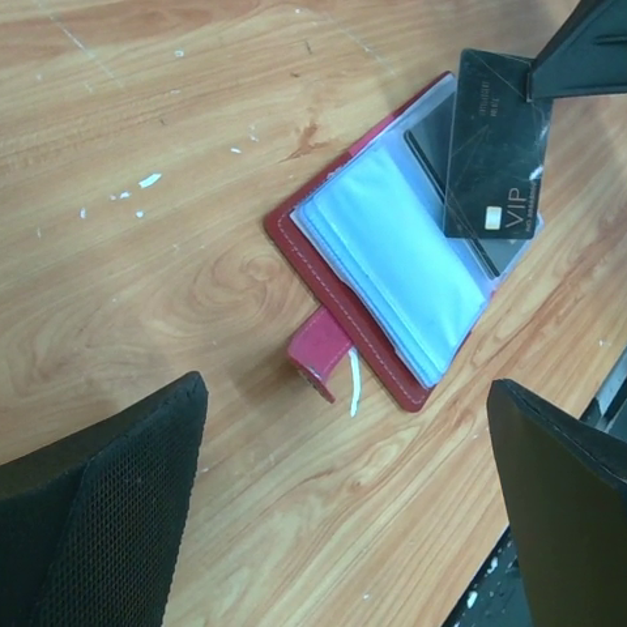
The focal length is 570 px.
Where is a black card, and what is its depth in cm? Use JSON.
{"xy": [500, 123], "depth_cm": 26.5}
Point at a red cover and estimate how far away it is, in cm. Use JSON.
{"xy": [338, 299], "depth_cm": 22.5}
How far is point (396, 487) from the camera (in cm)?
23.5
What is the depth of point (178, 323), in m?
0.190
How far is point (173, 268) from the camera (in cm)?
19.3
